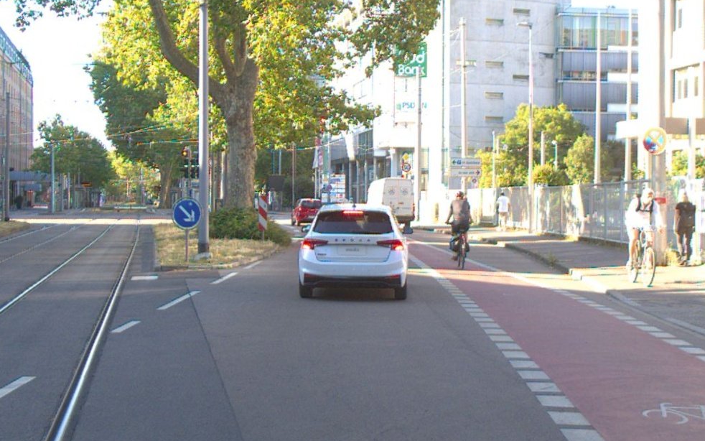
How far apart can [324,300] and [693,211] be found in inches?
485

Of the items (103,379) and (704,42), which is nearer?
(103,379)

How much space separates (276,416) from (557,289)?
542 inches

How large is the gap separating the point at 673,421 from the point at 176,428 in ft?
11.8

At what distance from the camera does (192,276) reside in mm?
22585

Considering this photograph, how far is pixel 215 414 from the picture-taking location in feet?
27.4

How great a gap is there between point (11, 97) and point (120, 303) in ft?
154

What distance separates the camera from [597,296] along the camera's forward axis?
19644 millimetres

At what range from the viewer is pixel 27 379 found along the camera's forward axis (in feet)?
32.3

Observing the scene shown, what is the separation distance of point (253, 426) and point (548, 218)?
136 ft

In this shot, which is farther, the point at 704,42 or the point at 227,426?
the point at 704,42

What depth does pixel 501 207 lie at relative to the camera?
55416 mm

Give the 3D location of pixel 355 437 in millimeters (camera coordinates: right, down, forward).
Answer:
(17, 1355, 7641)

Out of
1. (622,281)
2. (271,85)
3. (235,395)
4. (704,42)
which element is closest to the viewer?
(235,395)

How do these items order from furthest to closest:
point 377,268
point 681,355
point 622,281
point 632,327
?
point 622,281
point 377,268
point 632,327
point 681,355

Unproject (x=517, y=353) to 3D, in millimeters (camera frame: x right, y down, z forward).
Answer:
(1690, 1301, 12003)

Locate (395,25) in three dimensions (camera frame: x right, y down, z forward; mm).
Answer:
(1165, -5085, 31715)

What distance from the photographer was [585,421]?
8.32 meters

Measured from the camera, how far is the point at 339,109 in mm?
48305

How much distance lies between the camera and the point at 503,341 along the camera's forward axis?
1308 centimetres

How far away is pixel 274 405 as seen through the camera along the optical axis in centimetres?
872

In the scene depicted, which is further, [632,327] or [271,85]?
[271,85]

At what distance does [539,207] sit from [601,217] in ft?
37.5
